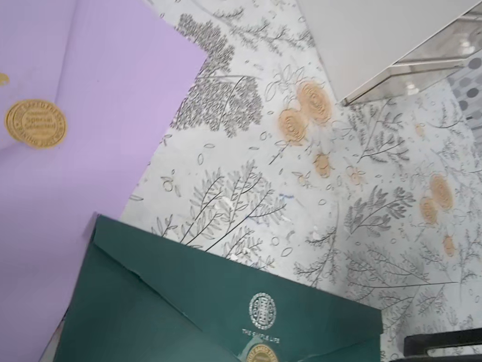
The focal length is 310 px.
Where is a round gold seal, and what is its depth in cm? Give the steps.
Pixel: (36, 120)
Edges: (35, 99), (35, 147)
Size in pixels = 147 - 99 = 48 px
Actual size ~ 2.5 cm
Distance from the camera = focal length * actual size / size in pixels = 310 * 2.5 / 48 = 16.1 cm
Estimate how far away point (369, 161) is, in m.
0.289
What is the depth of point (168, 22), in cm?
21.8
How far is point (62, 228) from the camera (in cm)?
15.6
